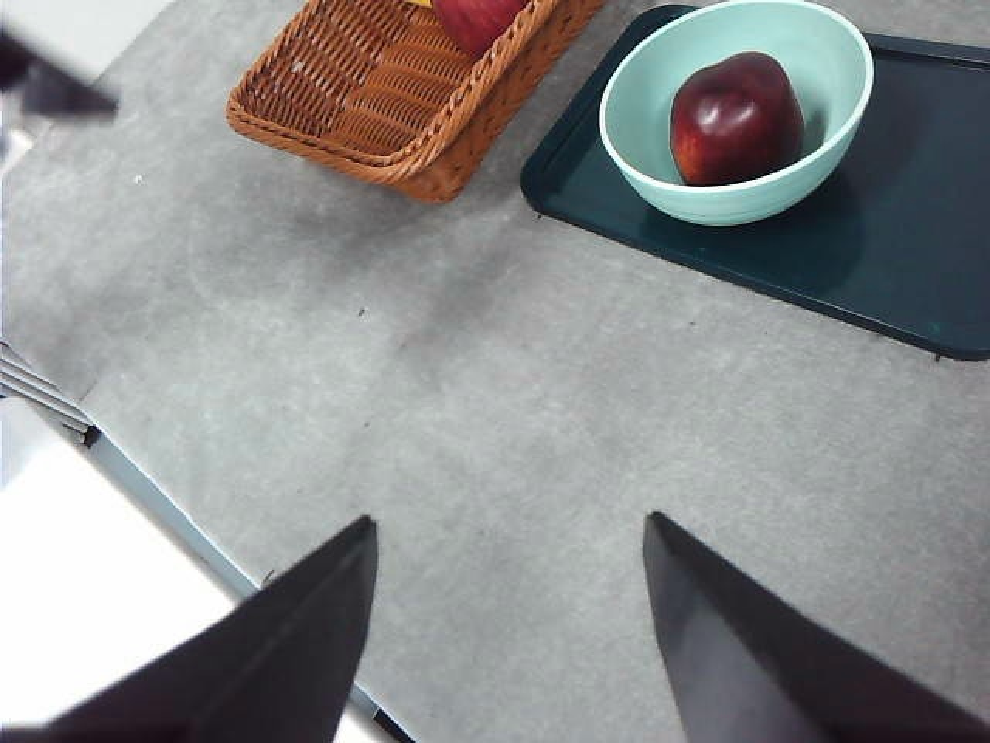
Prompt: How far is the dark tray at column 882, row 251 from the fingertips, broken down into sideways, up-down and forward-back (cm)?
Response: 17.0 right, 0.7 up and 21.3 forward

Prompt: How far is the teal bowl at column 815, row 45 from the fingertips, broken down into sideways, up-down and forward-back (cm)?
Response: 14.5 right, 9.5 up and 26.0 forward

